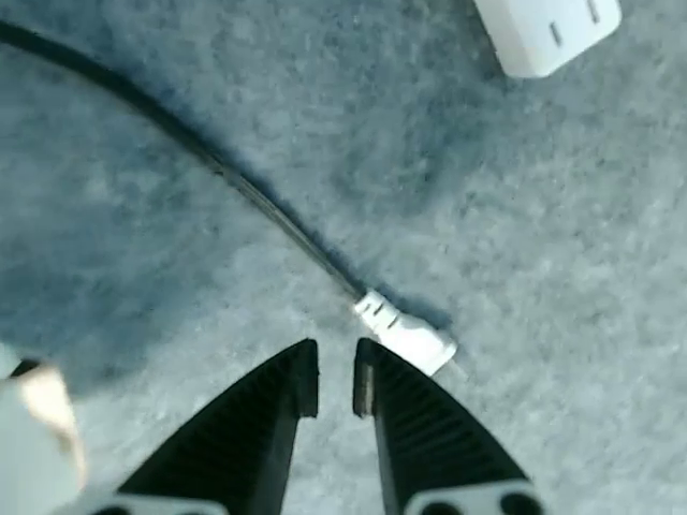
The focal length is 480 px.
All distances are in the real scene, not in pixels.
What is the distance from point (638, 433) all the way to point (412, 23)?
20.9cm

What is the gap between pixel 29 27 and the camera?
0.407 ft

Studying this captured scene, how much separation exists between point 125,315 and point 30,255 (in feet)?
0.10

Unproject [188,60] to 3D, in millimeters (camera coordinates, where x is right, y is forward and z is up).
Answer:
(-45, 132, 54)

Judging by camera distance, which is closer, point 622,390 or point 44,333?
point 44,333

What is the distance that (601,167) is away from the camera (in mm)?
166

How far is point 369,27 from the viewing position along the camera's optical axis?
137 millimetres

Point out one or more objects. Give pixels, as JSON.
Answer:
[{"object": "black cord", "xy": [202, 148]}]

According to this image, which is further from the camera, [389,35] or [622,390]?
[622,390]

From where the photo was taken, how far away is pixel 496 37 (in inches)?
5.50

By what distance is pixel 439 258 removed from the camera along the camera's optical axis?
170 mm

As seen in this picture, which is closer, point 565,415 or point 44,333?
point 44,333

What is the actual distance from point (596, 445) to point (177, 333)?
0.631 feet

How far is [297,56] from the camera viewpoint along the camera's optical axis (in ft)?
0.45

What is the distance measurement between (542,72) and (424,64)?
3.3cm

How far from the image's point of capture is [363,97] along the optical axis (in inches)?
5.67

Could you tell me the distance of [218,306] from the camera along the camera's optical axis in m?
0.16

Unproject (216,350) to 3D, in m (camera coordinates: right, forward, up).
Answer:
(-0.048, 0.168, -0.032)
